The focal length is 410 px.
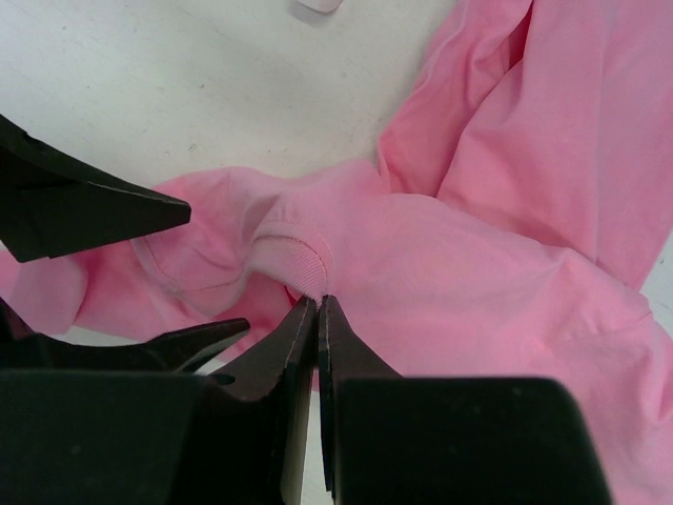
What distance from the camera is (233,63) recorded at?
298 millimetres

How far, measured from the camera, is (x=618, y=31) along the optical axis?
0.27 m

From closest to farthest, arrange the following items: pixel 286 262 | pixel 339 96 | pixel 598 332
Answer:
pixel 286 262 → pixel 598 332 → pixel 339 96

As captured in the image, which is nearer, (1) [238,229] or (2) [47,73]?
(1) [238,229]

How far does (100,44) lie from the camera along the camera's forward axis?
304mm

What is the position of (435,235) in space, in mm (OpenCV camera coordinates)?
(53, -13, 221)

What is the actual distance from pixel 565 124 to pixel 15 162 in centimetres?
26.3

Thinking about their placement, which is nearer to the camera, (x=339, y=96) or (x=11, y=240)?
(x=11, y=240)

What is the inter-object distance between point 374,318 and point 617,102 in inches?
9.07

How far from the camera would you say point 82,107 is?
0.31 meters

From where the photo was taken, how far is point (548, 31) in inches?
9.63

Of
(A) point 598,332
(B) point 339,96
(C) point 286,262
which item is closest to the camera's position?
(C) point 286,262

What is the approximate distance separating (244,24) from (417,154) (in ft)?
0.52

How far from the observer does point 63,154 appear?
15.9 cm

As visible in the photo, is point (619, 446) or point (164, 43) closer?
point (619, 446)

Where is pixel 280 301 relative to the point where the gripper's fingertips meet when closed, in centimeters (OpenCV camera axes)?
(-2.8, 1.0, 10.3)

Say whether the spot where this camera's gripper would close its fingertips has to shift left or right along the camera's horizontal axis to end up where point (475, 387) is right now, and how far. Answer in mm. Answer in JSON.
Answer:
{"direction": "right", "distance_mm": 18}

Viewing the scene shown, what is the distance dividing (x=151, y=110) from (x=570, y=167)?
0.944ft

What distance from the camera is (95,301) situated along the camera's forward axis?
0.921 ft

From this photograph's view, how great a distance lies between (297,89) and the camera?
0.969 ft

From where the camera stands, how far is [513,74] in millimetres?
260

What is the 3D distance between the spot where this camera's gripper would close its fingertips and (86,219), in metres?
0.11

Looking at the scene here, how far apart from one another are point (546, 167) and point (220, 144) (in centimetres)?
22.0

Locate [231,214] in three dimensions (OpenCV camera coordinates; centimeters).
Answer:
(-6.4, -2.7, 25.2)

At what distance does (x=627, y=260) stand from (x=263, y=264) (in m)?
0.27

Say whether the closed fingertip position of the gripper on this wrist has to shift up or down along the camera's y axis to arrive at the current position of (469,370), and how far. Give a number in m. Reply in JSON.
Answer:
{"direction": "down", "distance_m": 0.049}

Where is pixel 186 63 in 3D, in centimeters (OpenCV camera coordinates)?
(-11.0, -14.3, 30.0)
